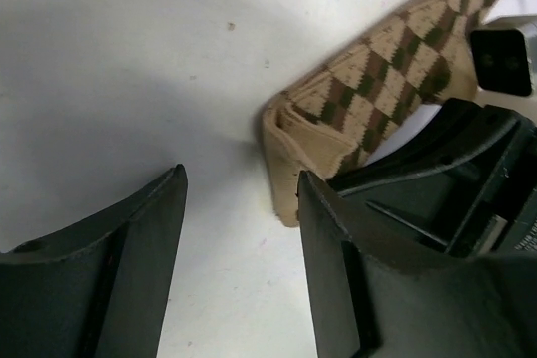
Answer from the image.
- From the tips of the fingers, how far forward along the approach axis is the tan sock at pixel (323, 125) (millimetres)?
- Roughly 41 mm.
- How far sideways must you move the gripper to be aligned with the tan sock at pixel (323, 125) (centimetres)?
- Right: 4 cm.
